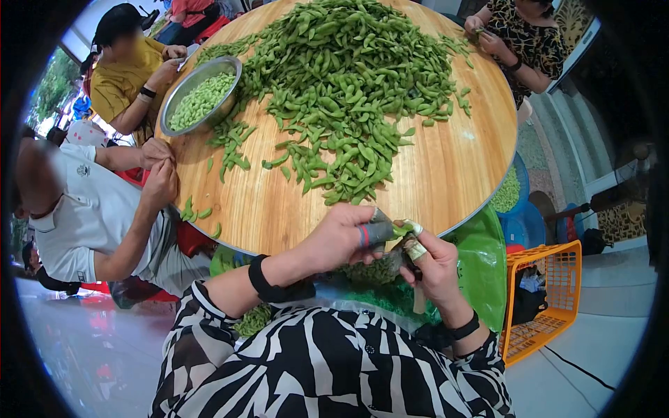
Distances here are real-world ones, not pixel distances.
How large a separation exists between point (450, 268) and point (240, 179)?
0.395 m

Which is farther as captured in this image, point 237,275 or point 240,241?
point 240,241

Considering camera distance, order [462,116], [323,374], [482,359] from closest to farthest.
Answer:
[323,374] < [482,359] < [462,116]

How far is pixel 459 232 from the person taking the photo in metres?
0.496

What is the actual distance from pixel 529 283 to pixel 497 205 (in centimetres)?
39.4

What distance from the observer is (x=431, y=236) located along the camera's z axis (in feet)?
0.855

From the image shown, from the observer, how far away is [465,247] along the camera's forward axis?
1.561 feet

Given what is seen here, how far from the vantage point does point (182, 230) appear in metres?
0.708

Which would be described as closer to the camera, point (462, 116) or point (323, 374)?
point (323, 374)

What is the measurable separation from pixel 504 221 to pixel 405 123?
90.0cm

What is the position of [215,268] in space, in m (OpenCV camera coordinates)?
(-0.316, 0.131, 0.485)

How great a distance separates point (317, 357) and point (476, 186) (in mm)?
406

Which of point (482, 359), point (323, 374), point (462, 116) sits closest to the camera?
point (323, 374)

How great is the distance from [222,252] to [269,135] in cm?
32.5

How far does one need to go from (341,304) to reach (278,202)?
0.690ft

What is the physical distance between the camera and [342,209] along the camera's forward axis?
24.9 cm

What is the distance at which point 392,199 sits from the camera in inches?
14.49

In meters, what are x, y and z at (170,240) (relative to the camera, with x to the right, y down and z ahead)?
(-0.610, 0.081, 0.607)

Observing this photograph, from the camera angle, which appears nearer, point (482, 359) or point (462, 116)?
point (482, 359)

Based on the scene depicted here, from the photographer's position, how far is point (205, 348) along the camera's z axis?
0.580 feet

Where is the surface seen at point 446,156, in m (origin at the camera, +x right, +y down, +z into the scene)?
(0.222, -0.124, 0.377)

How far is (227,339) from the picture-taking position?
0.220 meters

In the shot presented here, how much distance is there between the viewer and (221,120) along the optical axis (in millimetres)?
398
